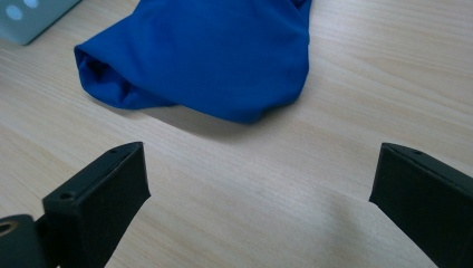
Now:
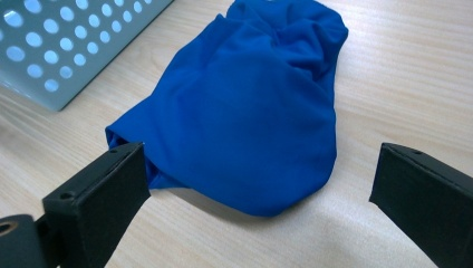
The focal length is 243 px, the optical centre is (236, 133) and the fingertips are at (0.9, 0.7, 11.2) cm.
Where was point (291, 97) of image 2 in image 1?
[265, 11]
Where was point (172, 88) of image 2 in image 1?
[144, 14]
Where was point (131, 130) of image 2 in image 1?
[103, 49]
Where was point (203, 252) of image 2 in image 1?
[181, 165]
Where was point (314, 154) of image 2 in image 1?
[286, 66]
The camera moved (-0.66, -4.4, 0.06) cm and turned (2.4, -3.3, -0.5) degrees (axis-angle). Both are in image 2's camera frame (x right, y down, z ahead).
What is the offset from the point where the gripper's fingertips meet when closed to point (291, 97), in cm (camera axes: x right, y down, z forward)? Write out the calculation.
In image 1: (265, 11)
Lens distortion: small
Corrected for the turn = (265, 11) rotated by (-2.4, 3.3, 0.5) degrees = (280, 23)
Shift in y = 23 - 97 = -74 px
Pixels from centre = 23 - 133 = -110 px
Depth = (focal length * move down - pixels from centre * move ahead) / shift = (243 * (-4.4) - (-110) * 0.06) / (-74) = (-1069.2 - (-6.6)) / (-74) = -1062.6 / (-74) = 14.4 cm
Right of the camera = (x - centre x) * depth / focal length = (291 - 236) * 14.4 / 243 = 3.3 cm
Down from the camera = (y - centre y) * depth / focal length = (97 - 133) * 14.4 / 243 = -2.1 cm
From the fingertips = (right, down, depth) - fingertips = (3.3, -2.1, 14.4) - (0.9, 0.7, 11.2) = (2.4, -2.8, 3.2) cm
Between the fingers? no
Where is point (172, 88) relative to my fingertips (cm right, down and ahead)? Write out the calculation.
In image 1: (144, 14)
Lens distortion: small
Corrected for the turn = (144, 14) rotated by (-2.4, 3.3, 0.5) degrees = (162, 28)
Shift in y = 28 - 88 = -60 px
Pixels from centre = 28 - 133 = -105 px
Depth = (focal length * move down - pixels from centre * move ahead) / shift = (243 * (-4.4) - (-105) * 0.06) / (-60) = (-1069.2 - (-6.3)) / (-60) = -1062.9 / (-60) = 17.7 cm
Right of the camera = (x - centre x) * depth / focal length = (172 - 236) * 17.7 / 243 = -4.7 cm
Down from the camera = (y - centre y) * depth / focal length = (88 - 133) * 17.7 / 243 = -3.3 cm
From the fingertips = (right, down, depth) - fingertips = (-4.7, -3.3, 17.7) - (0.9, 0.7, 11.2) = (-5.6, -4.0, 6.5) cm
Between the fingers? no
